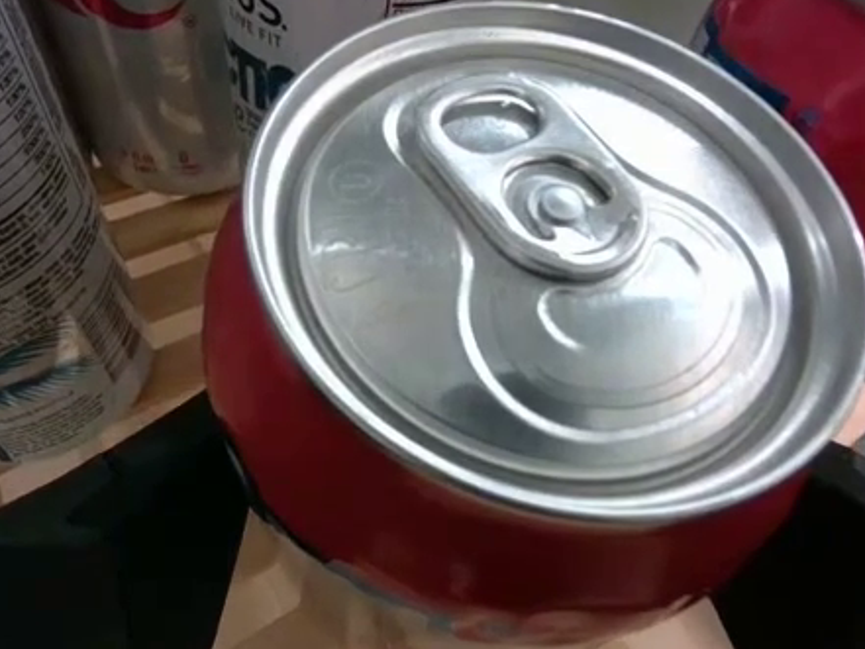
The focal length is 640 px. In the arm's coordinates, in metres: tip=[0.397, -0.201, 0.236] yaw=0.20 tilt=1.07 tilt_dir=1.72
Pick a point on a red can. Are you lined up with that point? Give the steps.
Red can: pixel (552, 287)
Going straight down, the gripper lands at: (473, 406)
Error right in the image ≈ -0.001 m
Error up in the image ≈ -0.015 m, ignoring height (the point only appears above the landing spot because of the viewpoint)
Image right, in the arm's axes = (cos(yaw), sin(yaw)) = (cos(0.20), sin(0.20)) = (0.980, 0.199)
Image up, in the arm's axes = (-sin(yaw), cos(yaw)) = (-0.199, 0.980)
Move = error right × image right + error up × image up = -0.001 × (0.980, 0.199) + (-0.015) × (-0.199, 0.980) = (0.002, -0.015) m
Goal = tip + move = (0.397, -0.201) + (0.002, -0.015) = (0.399, -0.216) m
Length of the move = √(0.002² + (-0.015)²) = 0.015 m
Lined up (within 0.02 m)? 0.015 < 0.02, so yes
